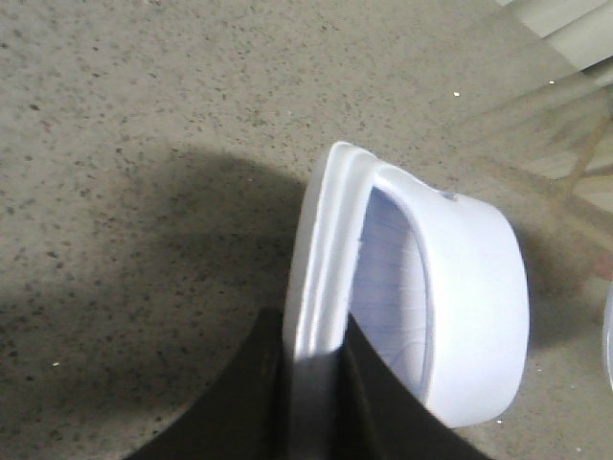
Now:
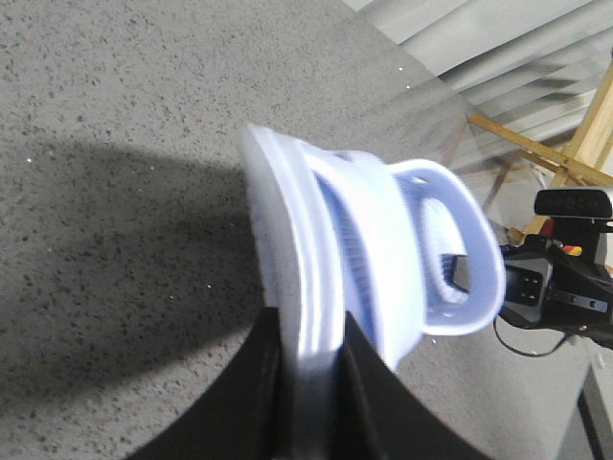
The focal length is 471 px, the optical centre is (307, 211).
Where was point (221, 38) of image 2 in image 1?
[390, 39]
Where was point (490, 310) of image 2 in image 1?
out of view
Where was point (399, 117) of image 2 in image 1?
[543, 113]
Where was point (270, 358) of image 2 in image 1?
on the gripper
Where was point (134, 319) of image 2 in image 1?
hidden
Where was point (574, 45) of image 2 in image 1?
out of view
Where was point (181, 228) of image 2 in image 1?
hidden
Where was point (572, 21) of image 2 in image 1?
out of view
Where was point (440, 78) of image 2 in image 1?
[583, 72]
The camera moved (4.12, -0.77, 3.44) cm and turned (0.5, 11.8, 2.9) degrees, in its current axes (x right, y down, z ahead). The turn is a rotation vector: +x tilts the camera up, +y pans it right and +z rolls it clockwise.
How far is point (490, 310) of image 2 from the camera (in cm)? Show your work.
Same point in image 1: out of view, so can't triangulate
Estimated depth ≈ 24.3 cm
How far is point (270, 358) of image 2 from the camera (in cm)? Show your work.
Same point in image 1: it moves with the camera, so can't triangulate
Estimated depth ≈ 8.8 cm
